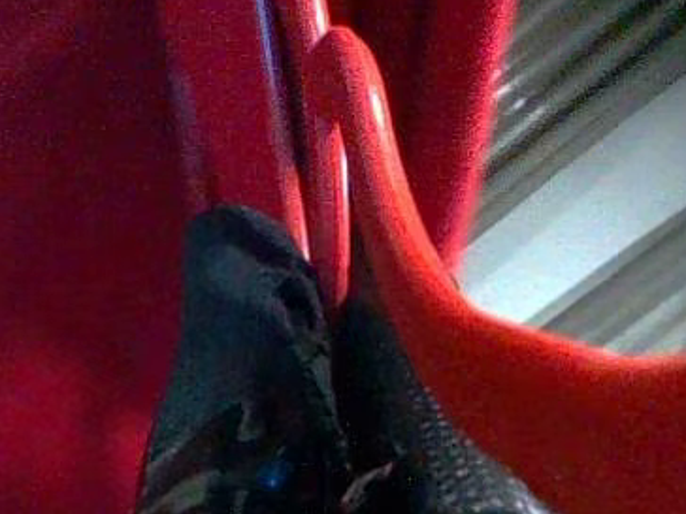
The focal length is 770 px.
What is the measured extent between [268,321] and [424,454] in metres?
0.018

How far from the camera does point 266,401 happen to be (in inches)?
2.59

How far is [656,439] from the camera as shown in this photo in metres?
0.056

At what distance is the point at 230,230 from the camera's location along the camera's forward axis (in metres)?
0.086

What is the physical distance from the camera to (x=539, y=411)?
0.215 ft

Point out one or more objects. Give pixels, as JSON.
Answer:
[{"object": "red hanger", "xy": [313, 117]}]

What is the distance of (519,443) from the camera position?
6.7 centimetres

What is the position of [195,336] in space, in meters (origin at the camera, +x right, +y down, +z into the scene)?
(-0.014, 0.007, 0.073)

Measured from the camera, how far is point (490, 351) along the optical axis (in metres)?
0.071

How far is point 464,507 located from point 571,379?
0.045 feet

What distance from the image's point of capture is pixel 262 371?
0.220 ft

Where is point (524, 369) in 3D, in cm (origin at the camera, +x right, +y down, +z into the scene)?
(1.5, 0.9, 6.8)

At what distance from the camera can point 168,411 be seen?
0.227ft
